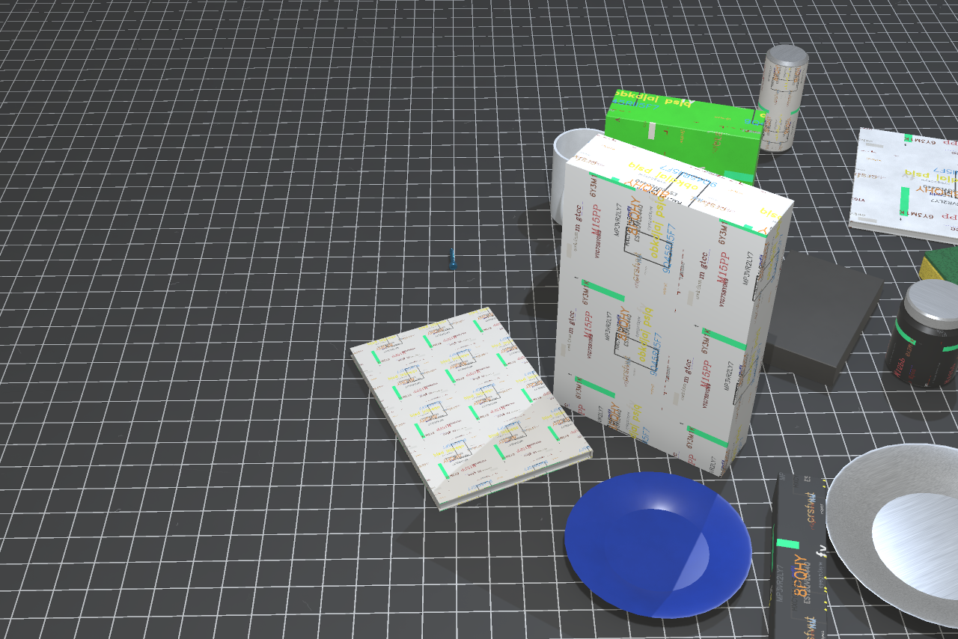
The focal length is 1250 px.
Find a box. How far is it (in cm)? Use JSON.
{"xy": [665, 298], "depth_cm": 112.6}
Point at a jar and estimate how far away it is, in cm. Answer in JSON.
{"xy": [926, 334], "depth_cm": 126.5}
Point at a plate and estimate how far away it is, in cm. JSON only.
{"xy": [658, 545], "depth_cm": 114.9}
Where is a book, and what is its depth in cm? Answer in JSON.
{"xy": [468, 408], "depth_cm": 127.3}
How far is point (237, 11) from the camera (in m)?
1.950
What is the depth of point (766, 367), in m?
1.336
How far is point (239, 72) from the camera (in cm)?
180.7
